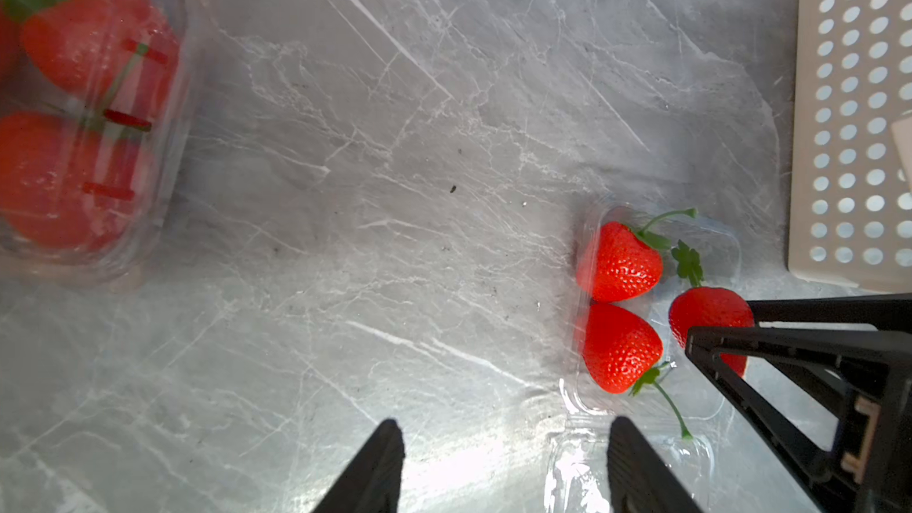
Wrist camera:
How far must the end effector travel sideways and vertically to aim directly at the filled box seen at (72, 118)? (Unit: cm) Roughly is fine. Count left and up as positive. (+14, +6)
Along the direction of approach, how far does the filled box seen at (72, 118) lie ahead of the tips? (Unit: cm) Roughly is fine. 6
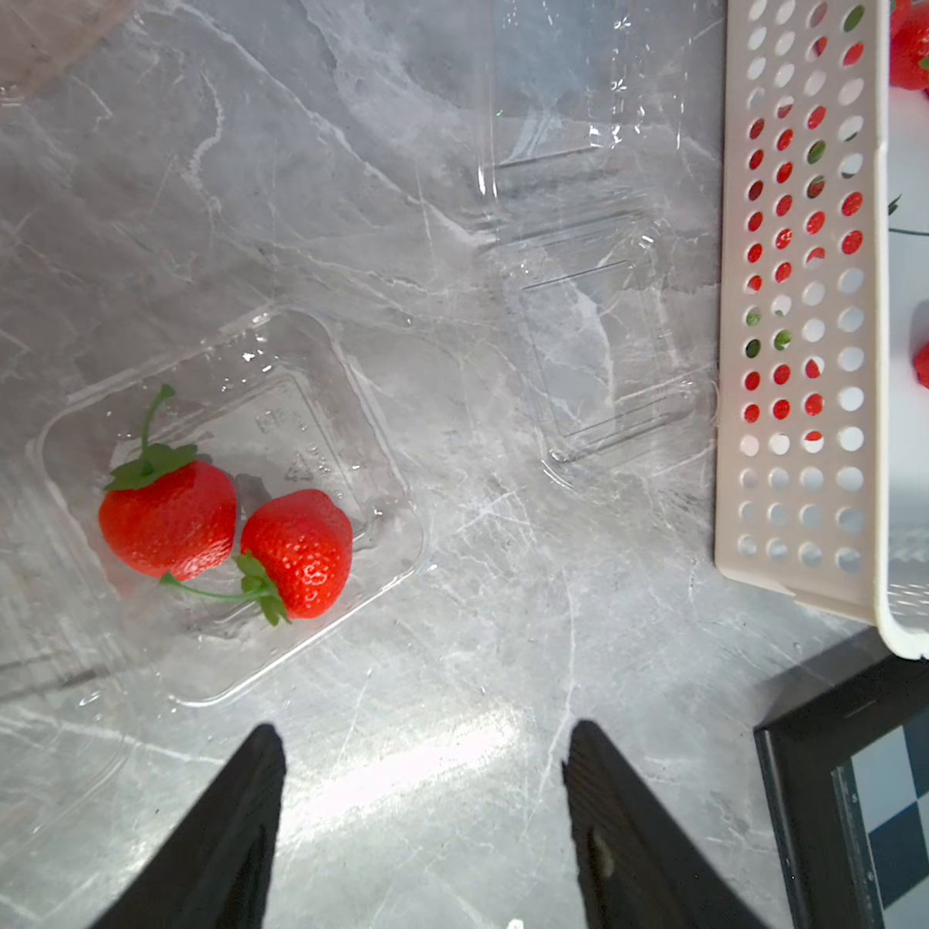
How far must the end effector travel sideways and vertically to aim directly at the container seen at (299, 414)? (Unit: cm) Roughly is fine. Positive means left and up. (+5, +1)
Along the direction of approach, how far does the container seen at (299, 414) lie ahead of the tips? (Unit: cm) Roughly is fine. 13
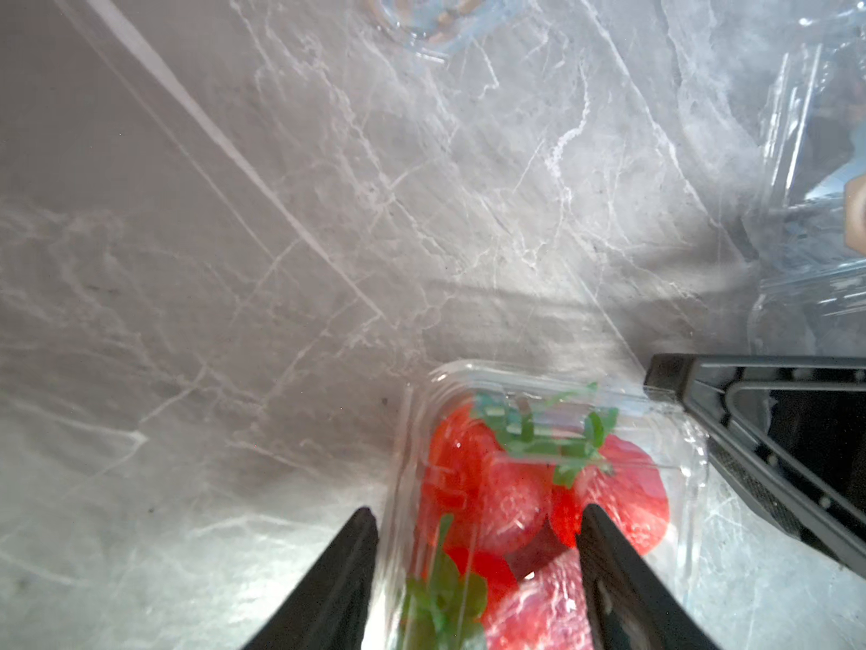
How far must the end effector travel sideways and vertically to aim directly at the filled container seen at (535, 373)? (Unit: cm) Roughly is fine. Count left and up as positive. (-2, +1)
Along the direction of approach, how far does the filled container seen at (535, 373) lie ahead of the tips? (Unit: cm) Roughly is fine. 5
